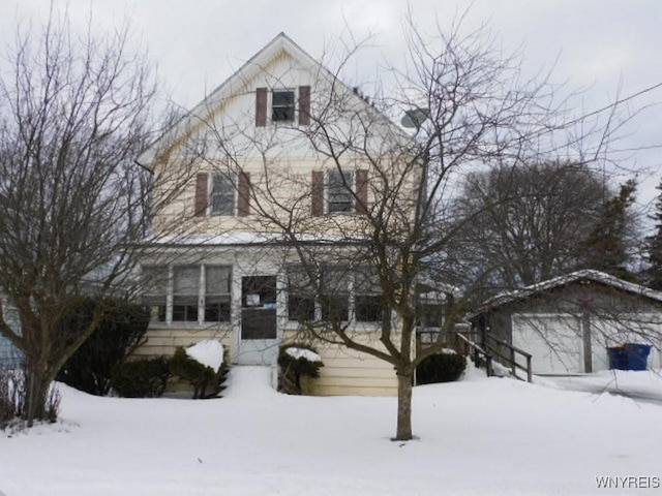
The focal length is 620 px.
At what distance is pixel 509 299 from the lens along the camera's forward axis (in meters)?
7.70

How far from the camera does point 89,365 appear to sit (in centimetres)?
1274

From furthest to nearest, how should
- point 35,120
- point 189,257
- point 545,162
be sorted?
1. point 189,257
2. point 35,120
3. point 545,162

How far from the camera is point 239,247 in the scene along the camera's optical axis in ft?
42.6

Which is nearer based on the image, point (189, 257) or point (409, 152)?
point (409, 152)

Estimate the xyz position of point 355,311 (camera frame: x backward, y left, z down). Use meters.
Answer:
(-8.11, -0.32, 0.84)

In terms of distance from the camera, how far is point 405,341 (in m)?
8.05

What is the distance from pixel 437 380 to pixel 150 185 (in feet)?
28.5

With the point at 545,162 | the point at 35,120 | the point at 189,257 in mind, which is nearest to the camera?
the point at 545,162

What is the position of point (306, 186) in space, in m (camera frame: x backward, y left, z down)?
(-8.05, 0.32, -0.80)

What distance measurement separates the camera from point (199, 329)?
1348 cm

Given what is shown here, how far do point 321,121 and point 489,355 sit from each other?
1069 centimetres

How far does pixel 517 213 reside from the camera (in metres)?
7.98

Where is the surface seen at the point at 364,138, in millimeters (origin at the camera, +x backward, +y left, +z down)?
(-7859, -429, -1393)

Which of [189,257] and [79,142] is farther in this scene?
[189,257]

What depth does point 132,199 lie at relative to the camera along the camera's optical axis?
363 inches

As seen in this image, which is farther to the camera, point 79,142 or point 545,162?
point 79,142

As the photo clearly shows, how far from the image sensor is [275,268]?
873cm

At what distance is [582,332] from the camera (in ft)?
29.0

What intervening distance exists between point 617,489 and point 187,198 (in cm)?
752

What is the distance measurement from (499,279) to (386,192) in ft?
5.90

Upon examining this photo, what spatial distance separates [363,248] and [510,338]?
12.3 m

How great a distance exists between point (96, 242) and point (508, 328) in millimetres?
8114
